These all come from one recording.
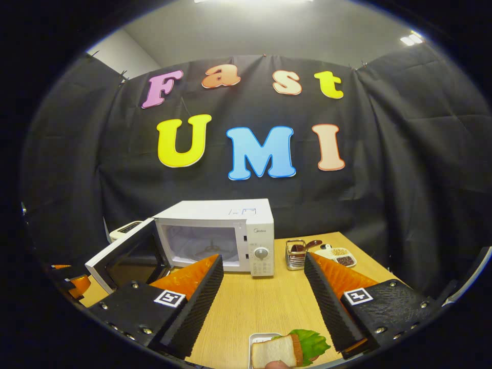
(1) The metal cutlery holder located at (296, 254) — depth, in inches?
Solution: 19.5
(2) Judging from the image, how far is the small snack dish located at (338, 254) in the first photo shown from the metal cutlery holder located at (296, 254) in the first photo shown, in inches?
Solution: 6.8
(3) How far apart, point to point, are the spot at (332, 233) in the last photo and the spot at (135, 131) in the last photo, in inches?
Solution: 52.0
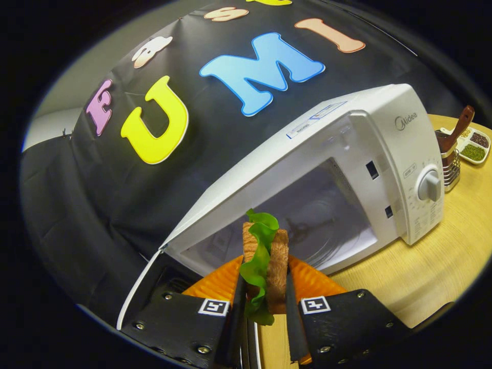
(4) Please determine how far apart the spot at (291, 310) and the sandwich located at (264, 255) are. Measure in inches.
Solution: 2.1
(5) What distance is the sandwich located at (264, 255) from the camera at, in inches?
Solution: 4.4
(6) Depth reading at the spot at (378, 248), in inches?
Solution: 6.6
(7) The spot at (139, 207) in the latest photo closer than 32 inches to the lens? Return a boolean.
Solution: true
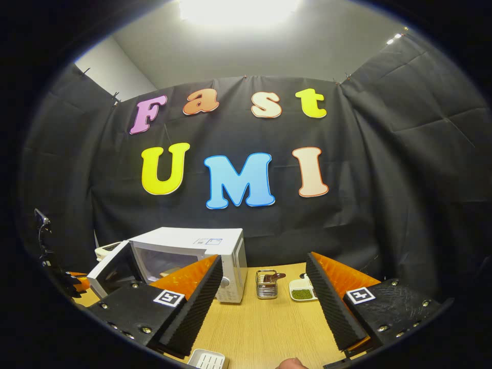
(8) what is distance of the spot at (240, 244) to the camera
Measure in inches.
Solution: 22.3
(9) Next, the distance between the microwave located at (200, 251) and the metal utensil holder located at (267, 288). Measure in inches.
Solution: 9.8
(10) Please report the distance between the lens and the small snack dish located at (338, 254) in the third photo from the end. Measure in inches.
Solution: 19.1
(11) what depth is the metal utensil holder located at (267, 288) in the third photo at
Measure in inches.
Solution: 16.6
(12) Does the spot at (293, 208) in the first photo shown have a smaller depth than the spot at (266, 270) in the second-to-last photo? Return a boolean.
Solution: false
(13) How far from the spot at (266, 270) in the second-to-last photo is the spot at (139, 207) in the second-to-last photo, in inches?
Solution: 27.8
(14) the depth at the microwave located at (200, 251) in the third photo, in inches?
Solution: 16.1
